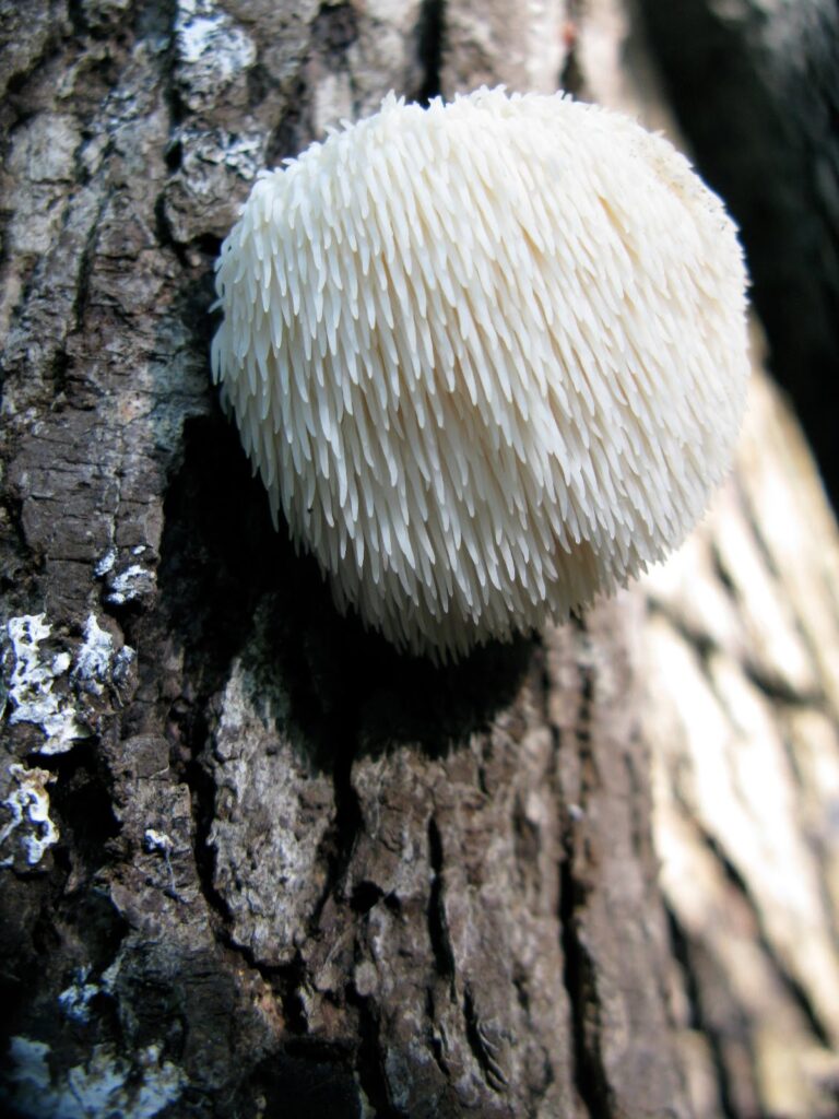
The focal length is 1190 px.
the lion's mane mushroom @ (485, 358) est. width ... 10.6 centimetres
